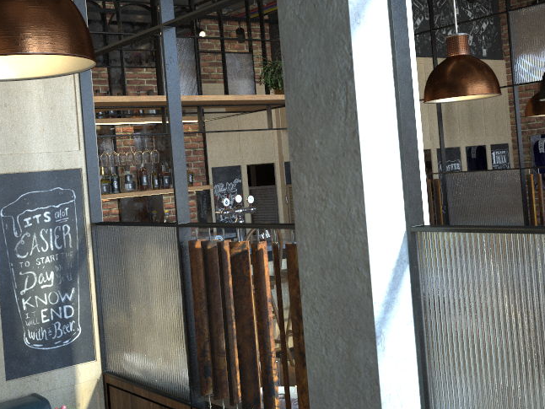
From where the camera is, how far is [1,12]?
1423 millimetres

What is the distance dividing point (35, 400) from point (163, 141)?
488 cm

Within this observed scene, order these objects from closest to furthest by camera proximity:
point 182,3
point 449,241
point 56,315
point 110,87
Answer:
point 449,241, point 56,315, point 110,87, point 182,3

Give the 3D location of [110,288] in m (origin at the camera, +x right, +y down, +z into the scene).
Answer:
(-0.63, 0.33, 2.86)

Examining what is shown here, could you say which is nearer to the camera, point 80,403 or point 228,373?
point 228,373

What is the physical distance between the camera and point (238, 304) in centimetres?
225

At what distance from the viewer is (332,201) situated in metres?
1.72

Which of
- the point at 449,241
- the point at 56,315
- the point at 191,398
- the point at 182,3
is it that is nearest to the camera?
the point at 449,241

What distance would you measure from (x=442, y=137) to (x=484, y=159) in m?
1.35

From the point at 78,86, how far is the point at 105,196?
3907 millimetres

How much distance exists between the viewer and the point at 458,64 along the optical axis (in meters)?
3.69

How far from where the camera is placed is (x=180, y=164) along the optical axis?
2.44 m

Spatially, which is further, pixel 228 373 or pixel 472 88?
pixel 472 88

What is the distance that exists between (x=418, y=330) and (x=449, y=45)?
7.78 ft

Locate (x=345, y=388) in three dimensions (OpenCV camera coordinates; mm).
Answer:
(163, 417, 1748)

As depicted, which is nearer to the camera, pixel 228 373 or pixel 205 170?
pixel 228 373

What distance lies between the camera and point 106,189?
265 inches

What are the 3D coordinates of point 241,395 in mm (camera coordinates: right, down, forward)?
(-94, 570, 2261)

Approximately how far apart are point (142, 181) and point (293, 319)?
16.9ft

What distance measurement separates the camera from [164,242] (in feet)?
8.31

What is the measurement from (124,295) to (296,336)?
93 centimetres

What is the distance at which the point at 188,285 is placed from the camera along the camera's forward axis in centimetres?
246

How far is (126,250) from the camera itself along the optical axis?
273cm
